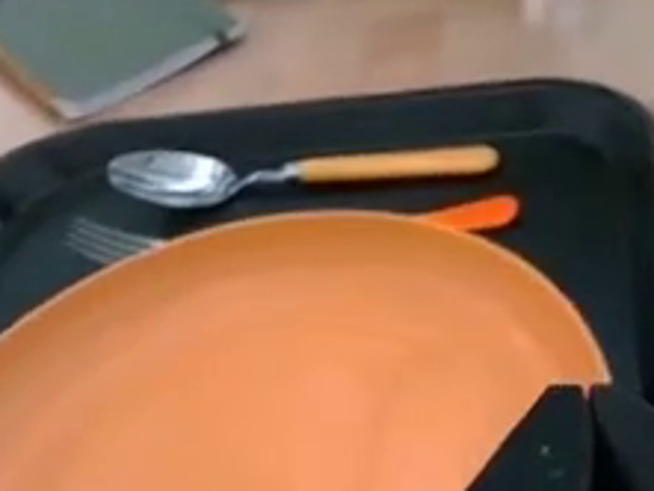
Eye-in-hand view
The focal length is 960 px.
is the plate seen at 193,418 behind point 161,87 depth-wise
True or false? false
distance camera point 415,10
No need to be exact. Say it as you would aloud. sixty-two centimetres
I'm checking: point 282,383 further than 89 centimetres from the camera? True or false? false
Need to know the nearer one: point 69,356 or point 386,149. point 69,356
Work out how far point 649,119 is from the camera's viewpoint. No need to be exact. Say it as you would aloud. forty-two centimetres
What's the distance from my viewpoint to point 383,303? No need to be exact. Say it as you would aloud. thirty-eight centimetres
